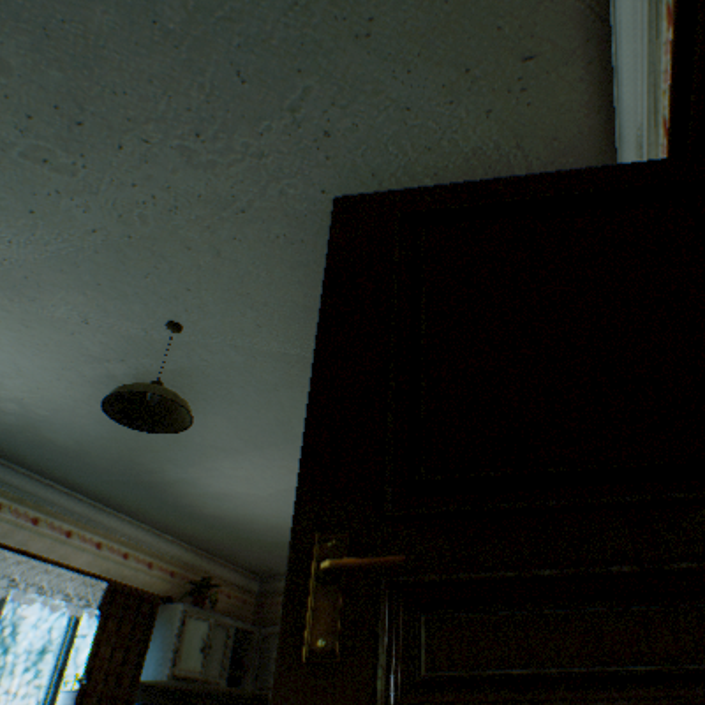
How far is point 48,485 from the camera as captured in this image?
6084mm

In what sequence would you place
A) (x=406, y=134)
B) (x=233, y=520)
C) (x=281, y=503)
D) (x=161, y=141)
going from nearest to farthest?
(x=406, y=134)
(x=161, y=141)
(x=281, y=503)
(x=233, y=520)

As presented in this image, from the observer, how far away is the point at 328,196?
2.97 metres

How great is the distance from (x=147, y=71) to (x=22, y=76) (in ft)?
1.72

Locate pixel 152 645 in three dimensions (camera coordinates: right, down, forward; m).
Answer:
(-2.27, 3.44, 6.71)

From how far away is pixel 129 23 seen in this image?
7.99 ft

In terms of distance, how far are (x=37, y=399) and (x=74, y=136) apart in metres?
2.64

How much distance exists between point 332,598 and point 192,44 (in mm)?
2261

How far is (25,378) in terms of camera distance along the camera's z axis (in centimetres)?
456

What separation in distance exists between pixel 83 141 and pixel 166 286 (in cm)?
94

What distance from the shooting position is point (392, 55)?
93.9 inches

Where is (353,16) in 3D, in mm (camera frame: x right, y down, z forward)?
(30, -1268, 2292)

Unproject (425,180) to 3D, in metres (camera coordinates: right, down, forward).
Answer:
(0.38, -0.83, 2.83)

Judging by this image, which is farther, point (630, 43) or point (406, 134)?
point (406, 134)

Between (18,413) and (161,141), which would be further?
(18,413)

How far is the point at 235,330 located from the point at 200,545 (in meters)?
4.76

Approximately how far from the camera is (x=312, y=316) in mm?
3720

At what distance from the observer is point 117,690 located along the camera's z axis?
6191 mm

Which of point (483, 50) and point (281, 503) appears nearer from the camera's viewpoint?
point (483, 50)

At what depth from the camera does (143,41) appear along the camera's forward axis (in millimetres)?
2479

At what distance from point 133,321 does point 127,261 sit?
56 centimetres

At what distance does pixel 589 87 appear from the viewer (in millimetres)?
2367

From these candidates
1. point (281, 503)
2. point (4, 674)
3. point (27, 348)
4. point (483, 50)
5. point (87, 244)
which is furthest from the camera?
point (4, 674)
